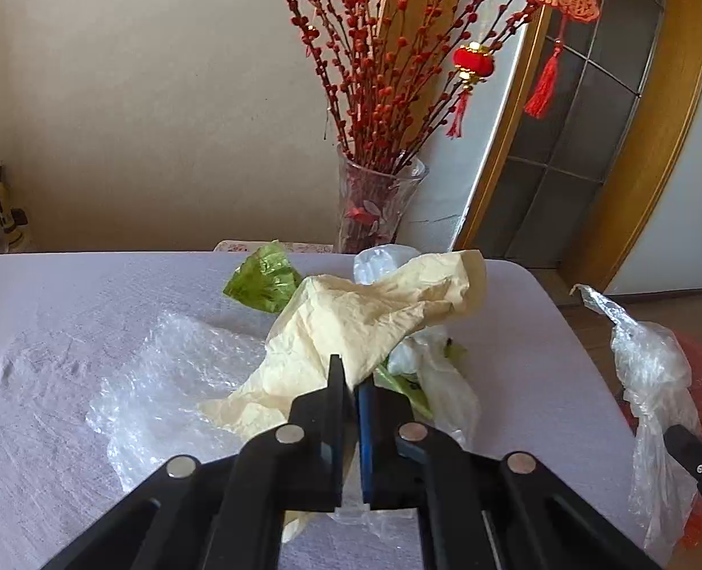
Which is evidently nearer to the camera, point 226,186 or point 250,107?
point 250,107

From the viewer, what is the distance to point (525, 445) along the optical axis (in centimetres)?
21.8

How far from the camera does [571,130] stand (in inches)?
44.59

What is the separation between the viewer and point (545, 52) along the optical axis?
0.894m

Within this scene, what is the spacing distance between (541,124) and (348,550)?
55.77 inches

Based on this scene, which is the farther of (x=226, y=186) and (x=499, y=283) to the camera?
(x=226, y=186)

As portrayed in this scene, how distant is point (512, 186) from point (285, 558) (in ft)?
4.745

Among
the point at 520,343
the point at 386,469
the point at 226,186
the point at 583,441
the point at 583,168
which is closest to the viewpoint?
the point at 386,469

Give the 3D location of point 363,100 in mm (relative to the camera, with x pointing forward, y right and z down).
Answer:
(370, 15, -216)

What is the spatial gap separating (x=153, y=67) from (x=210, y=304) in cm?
62.7

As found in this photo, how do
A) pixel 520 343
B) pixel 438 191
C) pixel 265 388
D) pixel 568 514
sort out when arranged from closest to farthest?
pixel 568 514
pixel 265 388
pixel 520 343
pixel 438 191

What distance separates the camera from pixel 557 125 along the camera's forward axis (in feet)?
3.635

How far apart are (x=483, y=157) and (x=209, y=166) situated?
0.700 metres

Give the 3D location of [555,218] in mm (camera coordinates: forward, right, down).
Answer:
(1451, 974, -315)

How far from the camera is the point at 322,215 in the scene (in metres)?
0.901

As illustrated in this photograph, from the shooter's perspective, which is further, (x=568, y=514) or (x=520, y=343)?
(x=520, y=343)

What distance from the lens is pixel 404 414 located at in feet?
0.291

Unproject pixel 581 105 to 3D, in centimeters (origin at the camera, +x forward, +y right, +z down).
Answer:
(105.2, 93.5, -72.1)

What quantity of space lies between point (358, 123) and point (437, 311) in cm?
33.5

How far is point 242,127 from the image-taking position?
0.699 meters

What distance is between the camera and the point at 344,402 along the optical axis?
9.5cm

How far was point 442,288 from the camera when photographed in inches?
5.90

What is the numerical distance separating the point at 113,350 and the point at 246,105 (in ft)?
2.068
